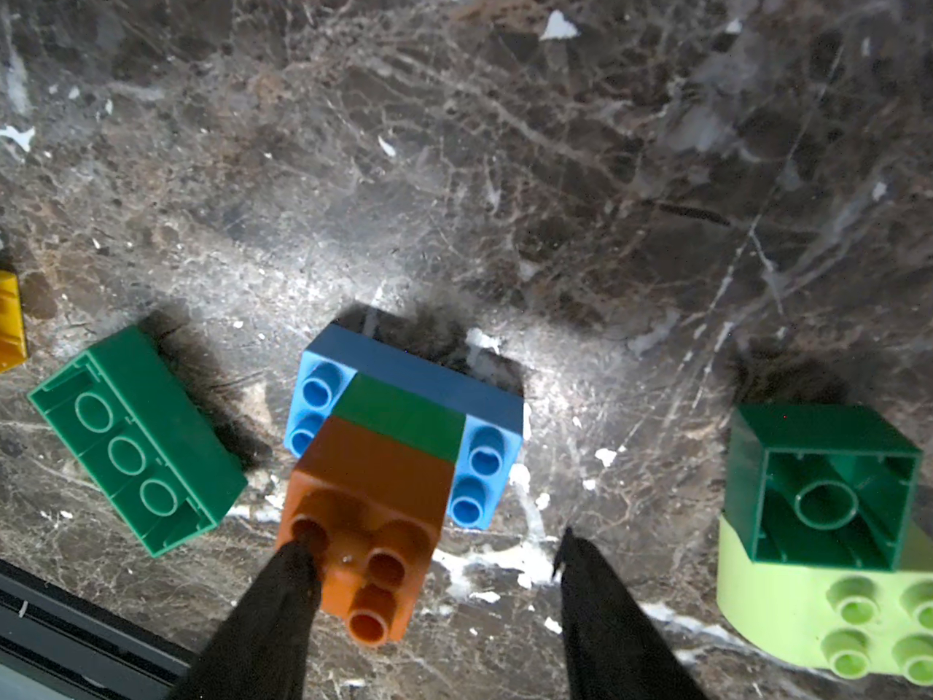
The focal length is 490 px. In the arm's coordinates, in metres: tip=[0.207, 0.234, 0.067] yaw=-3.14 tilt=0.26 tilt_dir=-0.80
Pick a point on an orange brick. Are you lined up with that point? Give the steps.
Orange brick: pixel (367, 495)
Going straight down, the gripper lands at: (434, 558)
Offset right in the picture ≈ -0.014 m
Offset up in the picture ≈ 0.010 m
Picture right, in the arm's axes = (cos(yaw), sin(yaw)) = (cos(-3.14), sin(-3.14)) = (-1.000, -0.002)
Picture up, in the arm's axes = (-sin(yaw), cos(yaw)) = (0.002, -1.000)
Move = offset right · picture right + offset up · picture up = -0.014 · (-1.000, -0.002) + 0.010 · (0.002, -1.000) = (0.014, -0.010) m
New position = tip + move = (0.207, 0.234) + (0.014, -0.010) = (0.221, 0.224) m
Distance to move = √(0.014² + (-0.010)²) = 0.017 m
Lined up (within 0.02 m)? 0.017 < 0.02, so yes
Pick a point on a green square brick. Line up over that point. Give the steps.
Green square brick: pixel (822, 488)
Going straight down, the gripper lands at: (434, 558)
Offset right in the picture ≈ 0.091 m
Offset up in the picture ≈ -0.005 m, ignoring height (the point only appears above the landing spot because of the viewpoint)
Picture right, in the arm's axes = (cos(yaw), sin(yaw)) = (cos(-3.14), sin(-3.14)) = (-1.000, -0.002)
Picture up, in the arm's axes = (-sin(yaw), cos(yaw)) = (0.002, -1.000)
Move = offset right · picture right + offset up · picture up = 0.091 · (-1.000, -0.002) + (-0.005) · (0.002, -1.000) = (-0.091, 0.005) m
New position = tip + move = (0.207, 0.234) + (-0.091, 0.005) = (0.116, 0.239) m
Distance to move = √((-0.091)² + 0.005²) = 0.091 m
Lined up already (within 0.02 m)? 0.091 ≥ 0.02, so no
